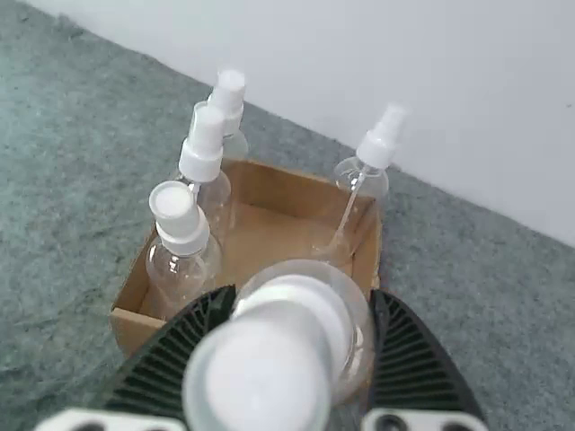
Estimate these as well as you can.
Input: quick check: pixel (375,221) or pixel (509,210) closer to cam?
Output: pixel (375,221)
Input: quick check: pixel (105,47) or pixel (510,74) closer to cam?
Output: pixel (510,74)
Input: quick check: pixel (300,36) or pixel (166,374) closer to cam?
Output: pixel (166,374)
